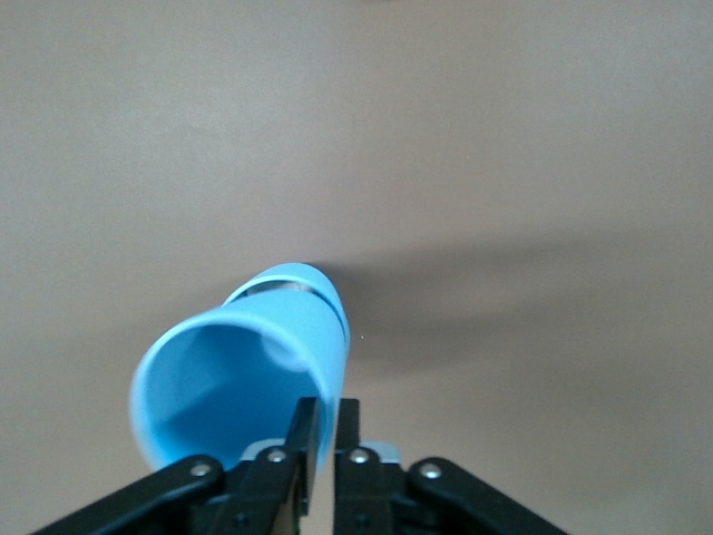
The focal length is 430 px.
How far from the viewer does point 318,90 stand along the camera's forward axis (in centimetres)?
32.7

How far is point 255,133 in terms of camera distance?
0.331 m

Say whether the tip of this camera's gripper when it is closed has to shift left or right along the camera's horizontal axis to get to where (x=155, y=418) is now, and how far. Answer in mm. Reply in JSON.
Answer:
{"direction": "left", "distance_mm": 65}

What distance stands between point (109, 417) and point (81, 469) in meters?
0.058

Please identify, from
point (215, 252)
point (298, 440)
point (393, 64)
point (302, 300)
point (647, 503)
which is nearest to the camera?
point (298, 440)

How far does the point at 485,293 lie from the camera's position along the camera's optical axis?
36.2cm

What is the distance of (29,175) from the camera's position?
1.084 feet

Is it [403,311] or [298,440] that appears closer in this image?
[298,440]

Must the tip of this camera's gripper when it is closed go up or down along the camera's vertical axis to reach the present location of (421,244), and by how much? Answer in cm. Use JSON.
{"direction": "up", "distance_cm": 8.0}

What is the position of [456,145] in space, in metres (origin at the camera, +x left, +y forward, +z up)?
(-0.076, 0.338, 0.097)

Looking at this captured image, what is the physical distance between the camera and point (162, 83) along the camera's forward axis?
0.322 metres

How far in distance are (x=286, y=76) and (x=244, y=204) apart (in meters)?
0.102

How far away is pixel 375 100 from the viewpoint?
0.330 meters

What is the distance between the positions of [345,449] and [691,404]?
0.412 meters

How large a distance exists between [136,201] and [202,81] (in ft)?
0.346

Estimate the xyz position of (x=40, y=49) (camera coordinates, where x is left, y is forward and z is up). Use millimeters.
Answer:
(234, 314, 161)

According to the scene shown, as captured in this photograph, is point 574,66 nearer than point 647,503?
Yes

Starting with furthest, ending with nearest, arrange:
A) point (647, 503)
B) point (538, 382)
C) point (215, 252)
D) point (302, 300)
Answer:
point (647, 503) > point (538, 382) > point (215, 252) > point (302, 300)

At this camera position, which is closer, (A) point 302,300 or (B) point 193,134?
(A) point 302,300

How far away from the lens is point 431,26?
32.1 centimetres

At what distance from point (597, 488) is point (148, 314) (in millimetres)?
436

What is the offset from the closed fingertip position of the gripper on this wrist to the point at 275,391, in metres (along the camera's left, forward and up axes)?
(0.036, 0.075, -0.008)

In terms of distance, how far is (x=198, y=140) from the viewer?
33.0 cm

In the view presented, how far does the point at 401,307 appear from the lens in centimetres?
36.1

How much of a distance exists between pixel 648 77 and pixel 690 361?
0.247m

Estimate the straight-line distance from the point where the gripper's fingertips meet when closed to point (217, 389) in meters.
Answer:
0.071

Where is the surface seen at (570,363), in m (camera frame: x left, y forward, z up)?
(-0.186, 0.377, -0.083)
